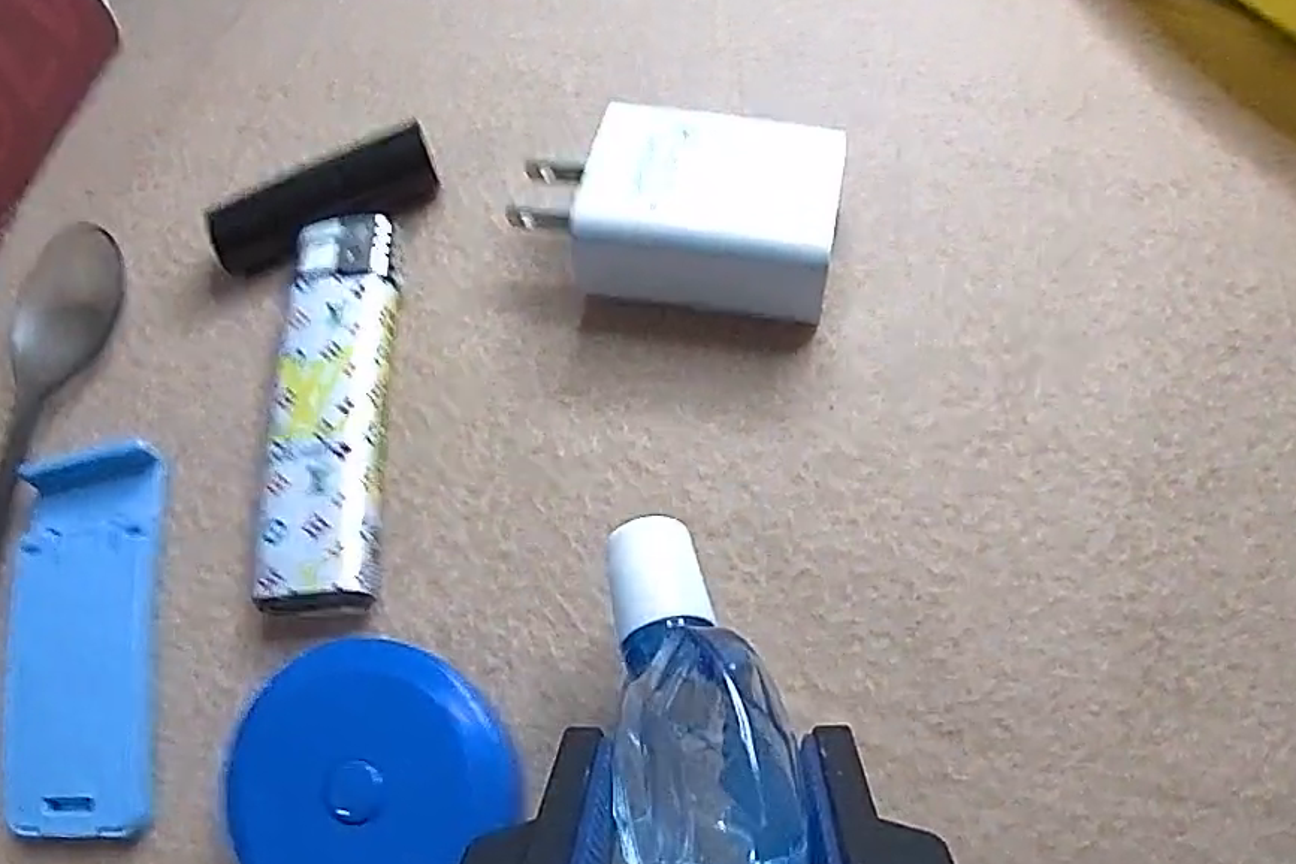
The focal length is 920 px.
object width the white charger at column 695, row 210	47 millimeters.
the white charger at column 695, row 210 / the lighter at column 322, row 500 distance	83 millimeters.
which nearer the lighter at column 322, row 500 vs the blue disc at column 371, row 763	The blue disc.
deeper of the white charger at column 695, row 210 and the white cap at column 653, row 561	The white charger.
